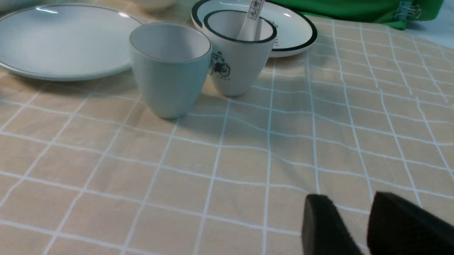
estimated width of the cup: 6.9 cm
